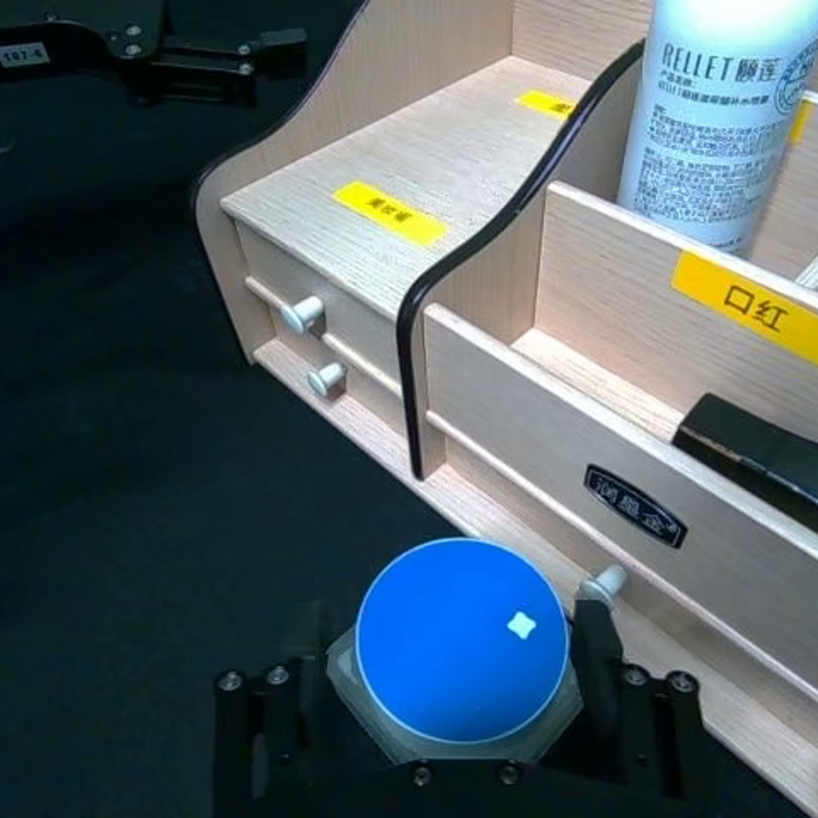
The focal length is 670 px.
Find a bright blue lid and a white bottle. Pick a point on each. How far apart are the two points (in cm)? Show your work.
Bright blue lid: pixel (462, 639), depth ≈ 16.8 cm
White bottle: pixel (731, 101), depth ≈ 17.1 cm
Difference in the image plane ≈ 15.4 cm
Depth difference = 17.1 - 16.8 = 0.3 cm
Distance = √(difference in the image plane² + depth difference²) = √(15.4² + 0.3²) = 15.4 cm
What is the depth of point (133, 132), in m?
0.478
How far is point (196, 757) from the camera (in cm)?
20.6
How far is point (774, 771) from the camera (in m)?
0.188
